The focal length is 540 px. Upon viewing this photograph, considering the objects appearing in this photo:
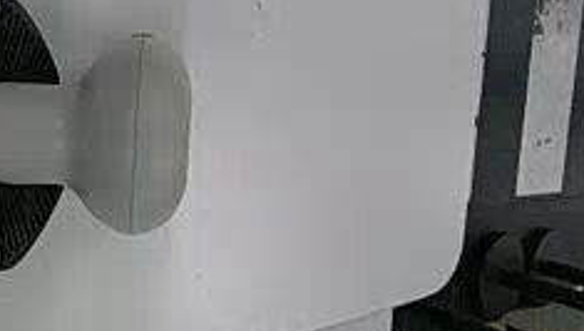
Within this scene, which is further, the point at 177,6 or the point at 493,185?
the point at 493,185

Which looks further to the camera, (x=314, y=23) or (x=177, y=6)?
(x=314, y=23)

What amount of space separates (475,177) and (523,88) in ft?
1.376

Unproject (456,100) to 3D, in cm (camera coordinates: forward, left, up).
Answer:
(39.9, -11.6, 4.7)

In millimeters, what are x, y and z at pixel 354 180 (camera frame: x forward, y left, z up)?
(335, -36, -8)

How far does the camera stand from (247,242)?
285mm

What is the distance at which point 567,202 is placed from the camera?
2496mm

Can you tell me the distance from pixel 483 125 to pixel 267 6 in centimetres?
179.1

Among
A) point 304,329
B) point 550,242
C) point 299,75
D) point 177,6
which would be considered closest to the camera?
point 177,6

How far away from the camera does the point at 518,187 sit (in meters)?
2.169

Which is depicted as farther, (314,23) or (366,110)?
(366,110)

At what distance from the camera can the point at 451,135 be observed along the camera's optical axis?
0.400 metres

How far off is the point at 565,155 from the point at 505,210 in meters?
0.505

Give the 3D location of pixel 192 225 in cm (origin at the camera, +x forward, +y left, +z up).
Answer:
(25.9, 4.8, -2.8)

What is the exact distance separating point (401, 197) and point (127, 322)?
0.199m

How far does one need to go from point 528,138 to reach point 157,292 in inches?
84.50

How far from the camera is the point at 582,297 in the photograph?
1.867m

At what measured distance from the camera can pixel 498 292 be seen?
2.075 m

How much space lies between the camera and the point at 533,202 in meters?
2.275

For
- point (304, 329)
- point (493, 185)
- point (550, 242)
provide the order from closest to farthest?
point (304, 329), point (493, 185), point (550, 242)

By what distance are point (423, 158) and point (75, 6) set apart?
0.839 ft

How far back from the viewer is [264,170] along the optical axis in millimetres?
285

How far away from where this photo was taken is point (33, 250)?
20.8 cm
